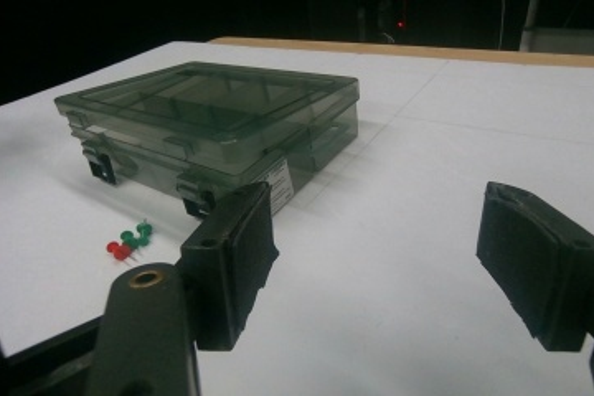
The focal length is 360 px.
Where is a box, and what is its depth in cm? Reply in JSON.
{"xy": [198, 127], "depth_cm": 19.8}
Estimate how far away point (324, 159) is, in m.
0.258
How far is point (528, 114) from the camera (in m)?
0.290
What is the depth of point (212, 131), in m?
0.193
